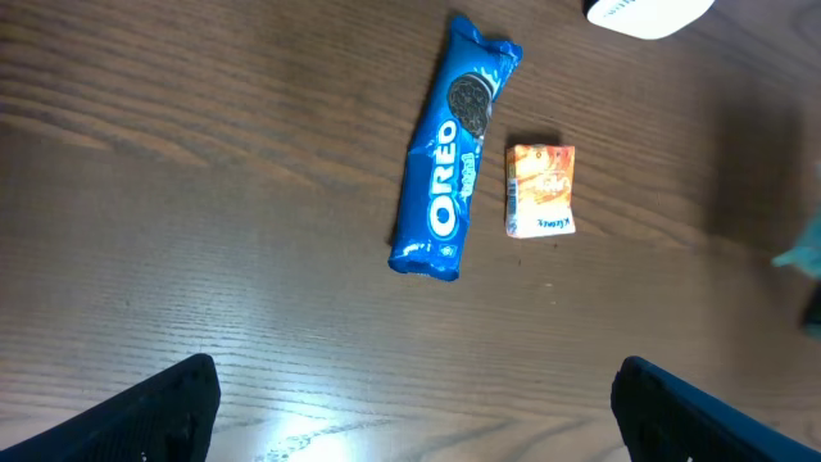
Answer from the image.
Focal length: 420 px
> Is the orange packet wider than 120 mm across?
A) No
B) Yes
A)
> can you tell me if the blue Oreo pack is down or up from the orange packet in the picture?
A) up
B) down
A)
